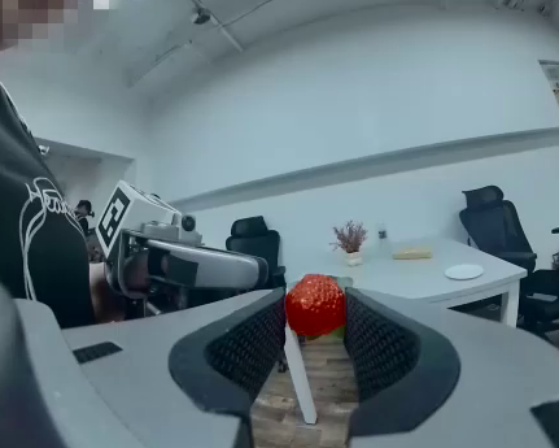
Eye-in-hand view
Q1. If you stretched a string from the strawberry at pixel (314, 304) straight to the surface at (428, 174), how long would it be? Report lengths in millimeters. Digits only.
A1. 1697

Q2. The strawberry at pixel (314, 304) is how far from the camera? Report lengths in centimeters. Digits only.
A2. 9.7

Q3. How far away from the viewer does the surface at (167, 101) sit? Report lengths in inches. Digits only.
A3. 88.3

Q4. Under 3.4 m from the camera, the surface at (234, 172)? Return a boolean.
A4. true

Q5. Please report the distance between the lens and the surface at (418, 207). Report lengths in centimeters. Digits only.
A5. 132.1

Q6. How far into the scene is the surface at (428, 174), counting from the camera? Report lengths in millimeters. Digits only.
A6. 1256

